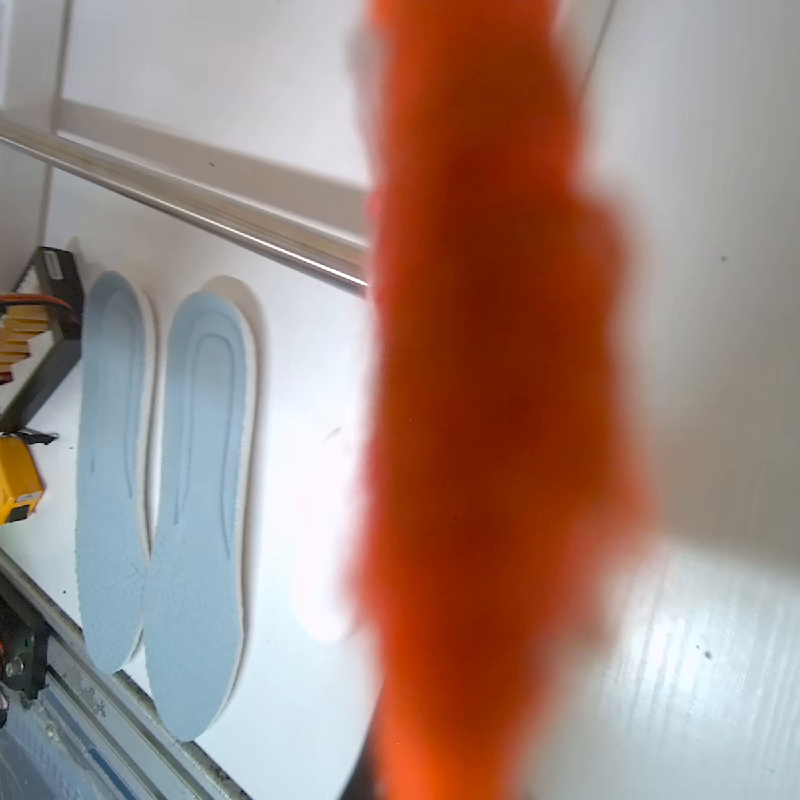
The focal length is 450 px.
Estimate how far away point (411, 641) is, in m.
0.169
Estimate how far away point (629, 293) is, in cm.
14.5
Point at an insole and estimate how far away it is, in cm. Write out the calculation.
Position in the image: (193, 581)
Endpoints: (189, 740), (210, 292)
Span in the image = sqrt((210 - 189)^2 + (740 - 292)^2) = 448 px
Actual span ≈ 23.9 cm
Depth = focal length * actual span / span in the image = 450 * 23.9 / 448 = 24.0 cm
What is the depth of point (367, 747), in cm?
20.2
